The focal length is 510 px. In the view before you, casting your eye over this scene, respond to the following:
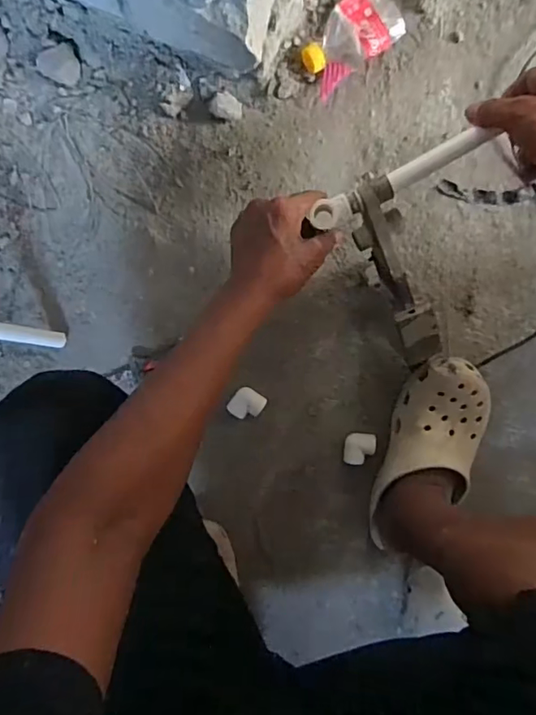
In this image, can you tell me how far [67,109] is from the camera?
660 millimetres

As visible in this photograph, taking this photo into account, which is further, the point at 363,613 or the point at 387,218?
the point at 363,613

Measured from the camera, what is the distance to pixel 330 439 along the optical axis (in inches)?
27.98

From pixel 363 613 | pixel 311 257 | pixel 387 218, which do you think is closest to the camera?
pixel 311 257

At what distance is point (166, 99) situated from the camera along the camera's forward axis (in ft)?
2.074

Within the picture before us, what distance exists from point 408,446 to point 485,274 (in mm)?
252

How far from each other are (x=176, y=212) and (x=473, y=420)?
0.472 meters

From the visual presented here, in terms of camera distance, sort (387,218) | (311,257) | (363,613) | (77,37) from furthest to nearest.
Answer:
(363,613) > (77,37) > (387,218) > (311,257)

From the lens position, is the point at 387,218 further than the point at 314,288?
No

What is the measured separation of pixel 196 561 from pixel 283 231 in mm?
311

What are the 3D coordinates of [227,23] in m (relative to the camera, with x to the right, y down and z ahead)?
(-0.041, -0.337, 0.510)

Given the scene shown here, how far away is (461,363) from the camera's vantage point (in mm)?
628

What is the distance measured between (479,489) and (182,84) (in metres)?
0.654

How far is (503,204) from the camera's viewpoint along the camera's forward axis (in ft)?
2.167

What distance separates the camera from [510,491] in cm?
69.2

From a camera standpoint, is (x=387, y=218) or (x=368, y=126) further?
(x=368, y=126)

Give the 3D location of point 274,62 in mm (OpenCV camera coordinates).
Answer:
(7, -360, 619)

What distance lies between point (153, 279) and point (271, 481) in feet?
1.074

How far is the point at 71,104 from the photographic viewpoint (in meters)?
0.657

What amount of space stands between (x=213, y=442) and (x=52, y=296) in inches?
11.95

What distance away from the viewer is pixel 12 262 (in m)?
0.704

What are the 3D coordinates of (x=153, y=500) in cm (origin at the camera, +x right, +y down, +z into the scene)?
(-8.4, 10.4, 36.9)

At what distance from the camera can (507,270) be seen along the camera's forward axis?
0.677 m
